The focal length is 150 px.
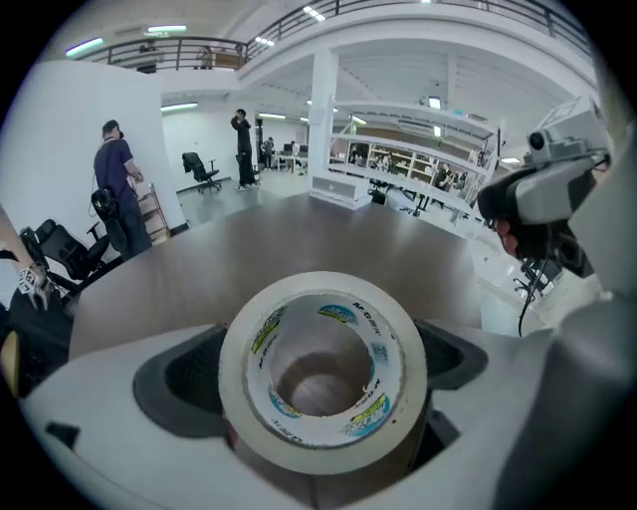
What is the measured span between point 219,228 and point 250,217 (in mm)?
119

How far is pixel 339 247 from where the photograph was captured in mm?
415

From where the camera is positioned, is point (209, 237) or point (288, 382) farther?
point (209, 237)

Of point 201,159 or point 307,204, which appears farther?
point 201,159

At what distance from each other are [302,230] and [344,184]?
1.176ft

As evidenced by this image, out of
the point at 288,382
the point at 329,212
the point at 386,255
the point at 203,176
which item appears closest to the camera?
the point at 288,382

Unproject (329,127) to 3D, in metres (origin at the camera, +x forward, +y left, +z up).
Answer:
(1.913, -0.132, 1.895)

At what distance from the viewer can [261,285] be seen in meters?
0.290

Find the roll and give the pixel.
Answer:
[327,453]

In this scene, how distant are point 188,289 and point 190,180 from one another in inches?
200.70

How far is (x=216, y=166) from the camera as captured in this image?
3762mm

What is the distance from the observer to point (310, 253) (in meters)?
0.385

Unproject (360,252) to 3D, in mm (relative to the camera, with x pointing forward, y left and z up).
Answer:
(406, -109, -2)

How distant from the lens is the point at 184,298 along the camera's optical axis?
9.27 inches

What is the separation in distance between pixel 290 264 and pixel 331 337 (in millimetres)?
191

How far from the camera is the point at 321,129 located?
1.867 meters

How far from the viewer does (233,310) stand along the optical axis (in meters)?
0.238

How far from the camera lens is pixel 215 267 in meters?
0.313
